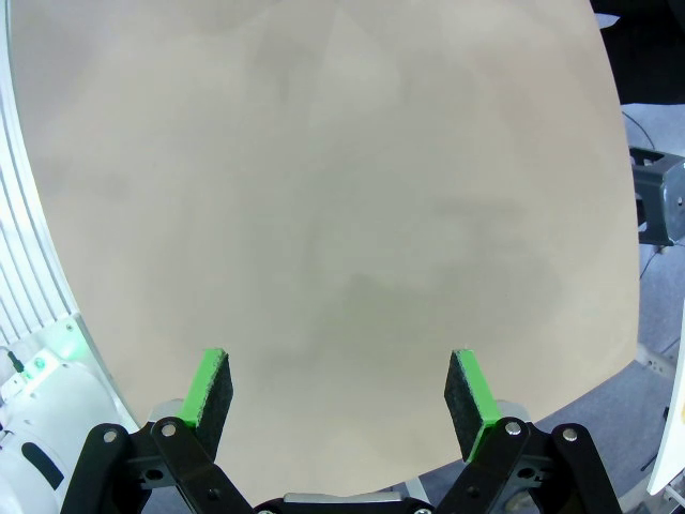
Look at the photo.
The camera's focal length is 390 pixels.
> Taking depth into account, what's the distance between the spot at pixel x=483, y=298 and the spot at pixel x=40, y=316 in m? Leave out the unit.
0.55
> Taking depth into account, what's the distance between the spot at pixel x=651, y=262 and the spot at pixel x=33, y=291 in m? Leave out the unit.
2.08
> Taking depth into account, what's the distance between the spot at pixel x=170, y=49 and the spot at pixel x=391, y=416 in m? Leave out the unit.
0.39
